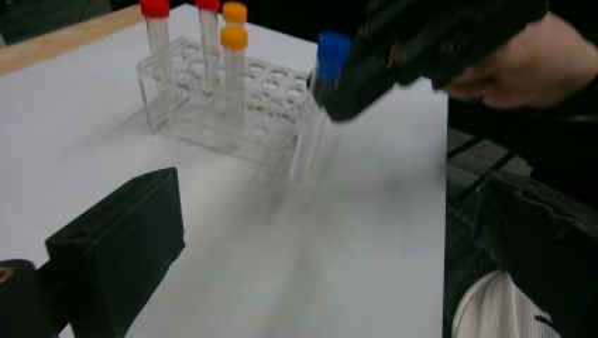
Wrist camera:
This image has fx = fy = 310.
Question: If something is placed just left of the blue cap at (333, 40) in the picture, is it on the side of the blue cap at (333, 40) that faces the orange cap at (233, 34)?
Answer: yes

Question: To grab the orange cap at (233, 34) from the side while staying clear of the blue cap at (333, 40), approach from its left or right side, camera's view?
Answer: left

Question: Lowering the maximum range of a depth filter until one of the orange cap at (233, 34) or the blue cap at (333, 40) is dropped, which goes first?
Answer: the orange cap

